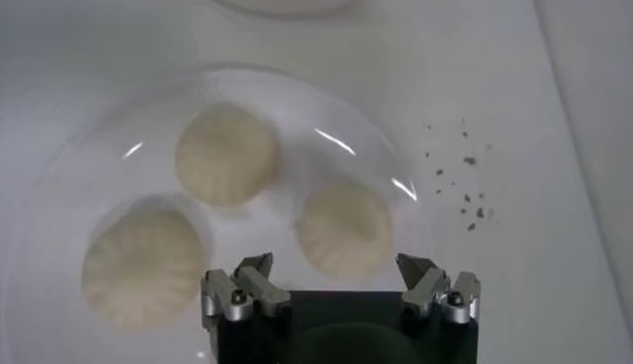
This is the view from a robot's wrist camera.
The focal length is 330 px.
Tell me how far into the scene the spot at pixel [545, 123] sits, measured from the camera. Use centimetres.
37.8 centimetres

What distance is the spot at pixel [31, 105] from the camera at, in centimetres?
27.1 centimetres

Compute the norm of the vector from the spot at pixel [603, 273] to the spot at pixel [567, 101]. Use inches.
8.0 inches

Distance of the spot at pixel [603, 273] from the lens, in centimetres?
35.2 centimetres

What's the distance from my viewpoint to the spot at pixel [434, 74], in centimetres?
35.9 centimetres

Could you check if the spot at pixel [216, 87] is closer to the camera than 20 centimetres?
no

